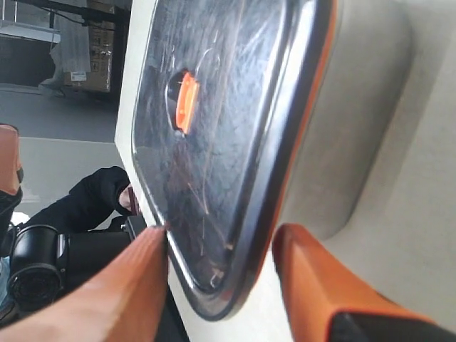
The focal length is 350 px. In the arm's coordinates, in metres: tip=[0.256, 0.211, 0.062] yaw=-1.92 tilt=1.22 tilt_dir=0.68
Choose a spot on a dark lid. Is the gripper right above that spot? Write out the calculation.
Dark lid: pixel (211, 149)
Spot straight below the gripper: (240, 248)
Error right in the image ≈ -0.022 m
Error up in the image ≈ 0.038 m
Image right, in the arm's axes = (cos(yaw), sin(yaw)) = (cos(-1.92), sin(-1.92)) = (-0.342, -0.940)
Image up, in the arm's axes = (-sin(yaw), cos(yaw)) = (0.940, -0.342)
Move = error right · image right + error up · image up = -0.022 · (-0.342, -0.940) + 0.038 · (0.940, -0.342) = (0.043, 0.008) m
New position = tip + move = (0.256, 0.211) + (0.043, 0.008) = (0.299, 0.219) m
Distance to move = √(0.043² + 0.008²) = 0.044 m
Lined up (within 0.02 m)? 0.044 ≥ 0.02, so no
